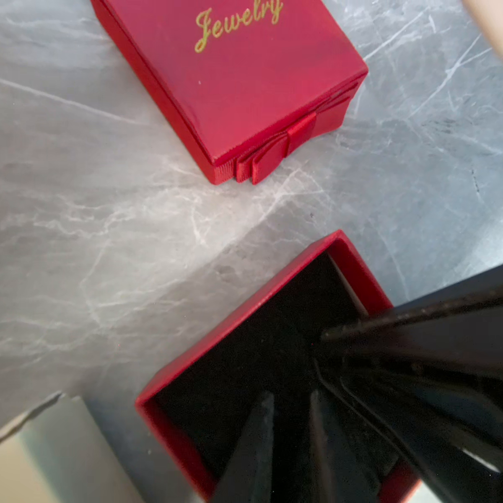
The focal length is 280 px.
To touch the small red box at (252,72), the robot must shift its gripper 1.6 cm left, 9.5 cm up and 6.9 cm forward.
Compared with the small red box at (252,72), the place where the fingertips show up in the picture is lower.
